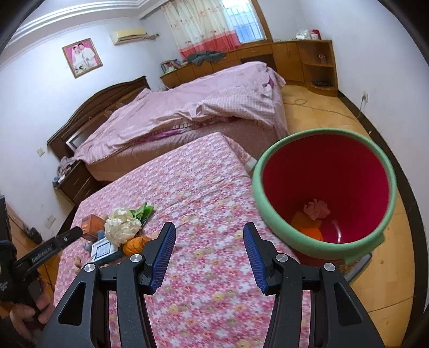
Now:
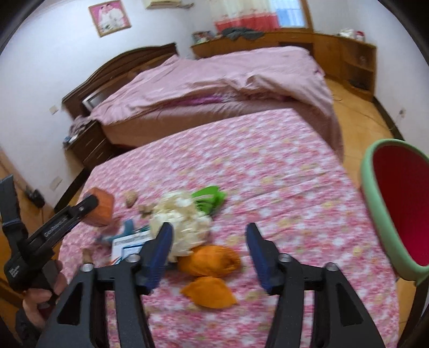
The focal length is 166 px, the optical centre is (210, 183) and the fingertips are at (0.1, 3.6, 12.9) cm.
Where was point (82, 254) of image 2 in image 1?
[74, 264]
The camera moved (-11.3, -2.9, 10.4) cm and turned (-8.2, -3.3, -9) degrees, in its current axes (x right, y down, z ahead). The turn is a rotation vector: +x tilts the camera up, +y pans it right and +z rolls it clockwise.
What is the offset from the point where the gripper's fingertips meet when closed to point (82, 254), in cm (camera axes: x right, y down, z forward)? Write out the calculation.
Same point in image 1: (74, 264)
Lens distortion: too large to triangulate
Depth by eye ≈ 20.1 cm
Right of the camera ≈ -21.9 cm
Down from the camera ≈ 12.1 cm
Offset = (right, down, depth) − fingertips = (-21.9, 12.1, 20.1) − (0.1, 3.6, 12.9) = (-22.0, 8.5, 7.2) cm
If I closed now, would that point be between the fingertips? no
